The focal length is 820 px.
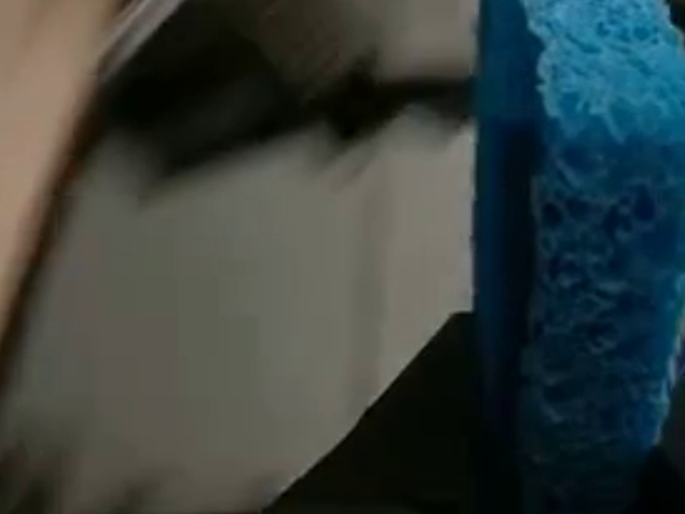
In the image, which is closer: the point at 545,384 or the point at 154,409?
the point at 545,384

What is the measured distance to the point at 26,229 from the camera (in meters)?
0.50

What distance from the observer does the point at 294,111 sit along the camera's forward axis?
0.81m

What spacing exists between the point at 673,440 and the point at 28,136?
19.81 inches

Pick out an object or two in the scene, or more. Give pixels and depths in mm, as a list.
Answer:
- sponge (585, 257): 61 mm

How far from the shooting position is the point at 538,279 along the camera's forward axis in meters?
0.06

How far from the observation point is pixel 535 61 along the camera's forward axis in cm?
6.5

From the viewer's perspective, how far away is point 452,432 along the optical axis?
7.3 centimetres

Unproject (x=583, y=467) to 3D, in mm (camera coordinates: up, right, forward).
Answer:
(-18, 21, 70)

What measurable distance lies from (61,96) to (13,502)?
256 mm

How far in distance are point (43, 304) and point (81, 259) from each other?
1.70 inches

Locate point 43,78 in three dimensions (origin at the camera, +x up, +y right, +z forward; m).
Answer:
(0.112, -0.184, 0.536)

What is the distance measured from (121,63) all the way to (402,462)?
22.91 inches

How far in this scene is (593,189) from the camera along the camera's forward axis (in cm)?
5.8

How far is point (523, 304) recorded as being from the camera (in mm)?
64

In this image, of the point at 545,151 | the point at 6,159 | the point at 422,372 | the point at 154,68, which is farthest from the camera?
the point at 154,68

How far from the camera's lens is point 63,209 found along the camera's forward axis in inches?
20.70

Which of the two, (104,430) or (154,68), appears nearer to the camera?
(104,430)
